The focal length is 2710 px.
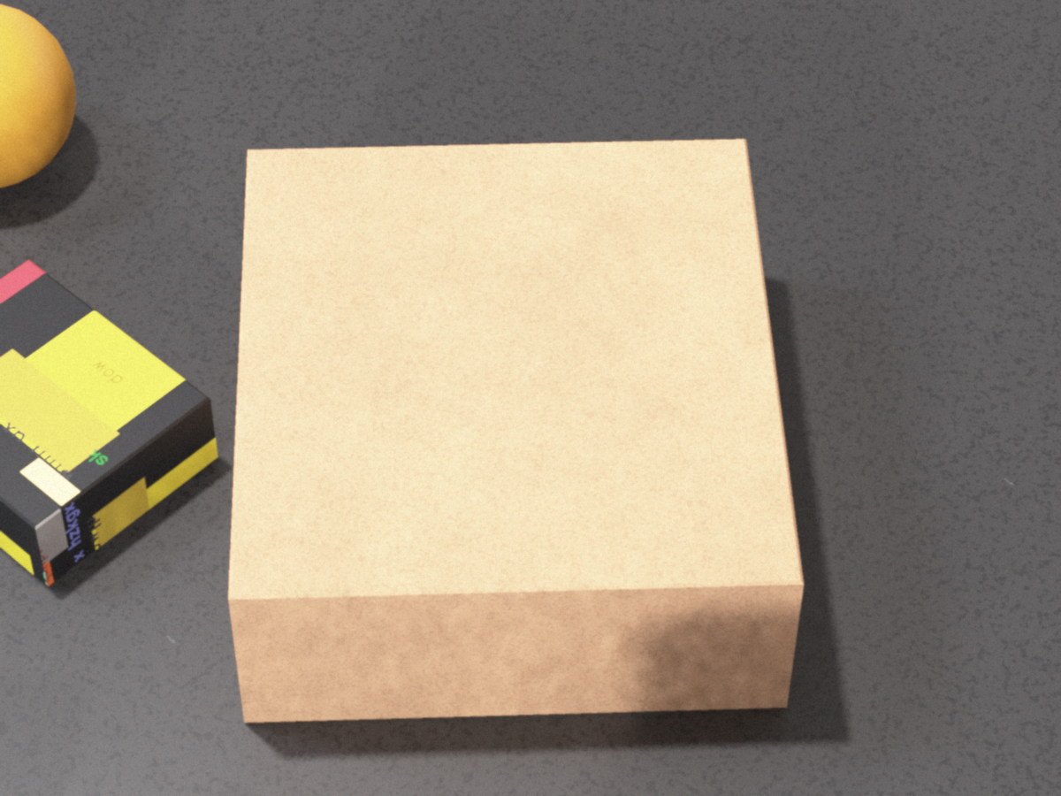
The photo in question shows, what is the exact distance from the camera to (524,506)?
2.437 ft

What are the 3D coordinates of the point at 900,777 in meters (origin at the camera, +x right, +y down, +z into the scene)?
(0.103, 0.106, 0.757)

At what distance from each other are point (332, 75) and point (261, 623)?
274mm

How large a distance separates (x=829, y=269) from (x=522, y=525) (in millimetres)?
193

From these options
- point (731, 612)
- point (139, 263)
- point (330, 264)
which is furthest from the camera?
point (139, 263)

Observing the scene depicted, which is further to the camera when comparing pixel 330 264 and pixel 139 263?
pixel 139 263

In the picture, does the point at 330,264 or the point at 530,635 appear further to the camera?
the point at 330,264

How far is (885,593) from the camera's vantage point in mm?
799

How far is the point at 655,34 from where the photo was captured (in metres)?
0.959

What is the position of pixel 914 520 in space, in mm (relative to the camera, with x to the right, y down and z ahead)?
(116, 37, 817)

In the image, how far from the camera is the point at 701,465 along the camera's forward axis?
0.753m

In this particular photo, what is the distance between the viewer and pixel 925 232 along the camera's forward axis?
89.6cm

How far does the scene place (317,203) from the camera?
818 millimetres

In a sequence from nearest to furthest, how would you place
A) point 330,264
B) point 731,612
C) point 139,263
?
point 731,612, point 330,264, point 139,263

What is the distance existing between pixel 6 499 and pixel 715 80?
0.994 ft

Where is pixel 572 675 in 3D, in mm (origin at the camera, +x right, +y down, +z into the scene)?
(12, 77, 755)

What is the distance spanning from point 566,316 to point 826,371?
10.7 centimetres

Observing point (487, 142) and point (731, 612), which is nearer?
point (731, 612)

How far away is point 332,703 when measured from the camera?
76.1 centimetres

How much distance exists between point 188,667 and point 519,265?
152 mm

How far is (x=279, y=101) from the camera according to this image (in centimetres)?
93.5

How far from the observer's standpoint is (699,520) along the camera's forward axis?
2.428 feet

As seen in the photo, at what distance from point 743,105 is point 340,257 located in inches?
7.63
